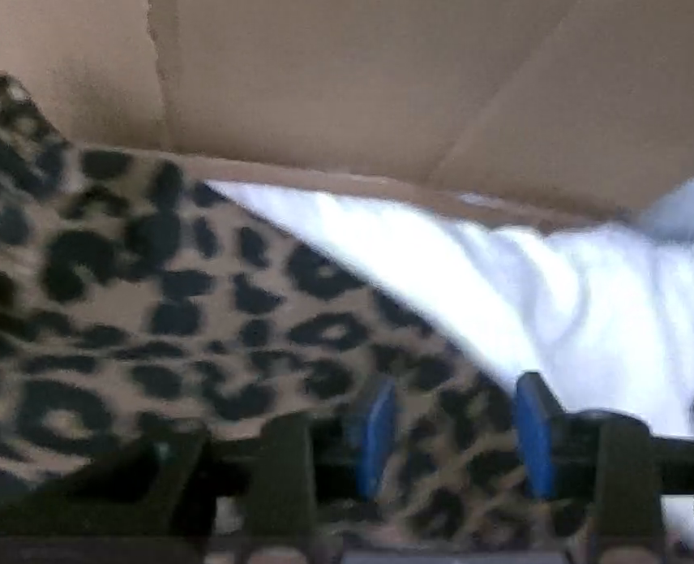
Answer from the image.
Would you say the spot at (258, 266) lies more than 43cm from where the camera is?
nope
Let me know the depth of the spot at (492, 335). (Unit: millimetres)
228mm
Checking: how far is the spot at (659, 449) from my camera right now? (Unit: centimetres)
8.1cm
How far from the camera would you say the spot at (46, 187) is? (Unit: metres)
0.171m
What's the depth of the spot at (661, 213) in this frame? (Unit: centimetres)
27.4cm
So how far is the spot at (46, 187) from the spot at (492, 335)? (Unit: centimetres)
17.2cm
